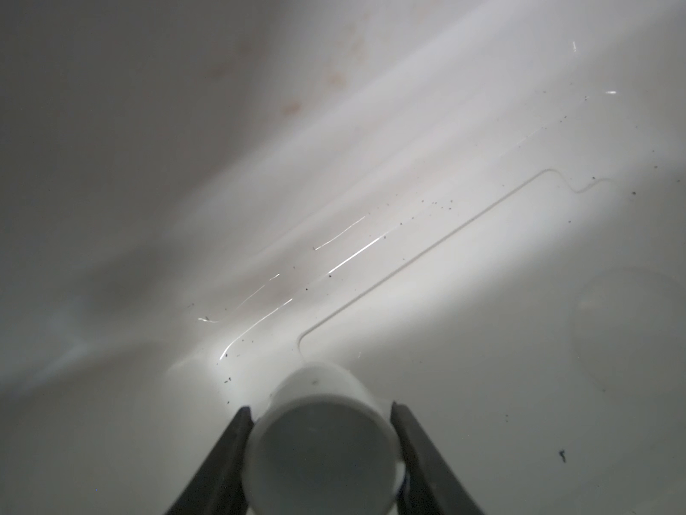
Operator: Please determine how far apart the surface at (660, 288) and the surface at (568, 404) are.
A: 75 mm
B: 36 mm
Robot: A
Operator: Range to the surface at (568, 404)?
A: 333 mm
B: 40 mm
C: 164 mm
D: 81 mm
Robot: C
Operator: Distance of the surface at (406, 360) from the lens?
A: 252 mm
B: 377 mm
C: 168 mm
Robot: C
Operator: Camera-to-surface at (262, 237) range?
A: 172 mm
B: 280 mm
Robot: A
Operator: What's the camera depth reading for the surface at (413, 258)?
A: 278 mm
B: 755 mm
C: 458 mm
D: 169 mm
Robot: D
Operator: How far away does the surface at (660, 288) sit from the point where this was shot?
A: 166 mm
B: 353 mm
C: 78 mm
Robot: A
